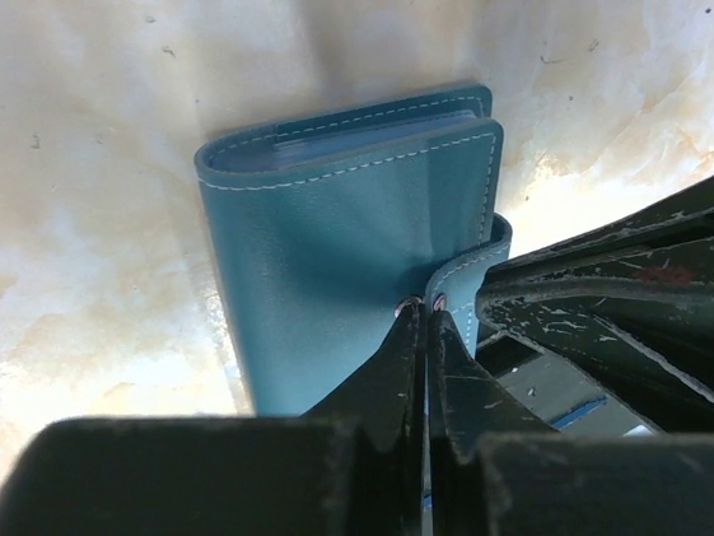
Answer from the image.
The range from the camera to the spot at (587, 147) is 174 mm.
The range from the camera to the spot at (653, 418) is 122 mm.
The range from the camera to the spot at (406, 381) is 93 mm.
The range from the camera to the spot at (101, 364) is 149 mm.
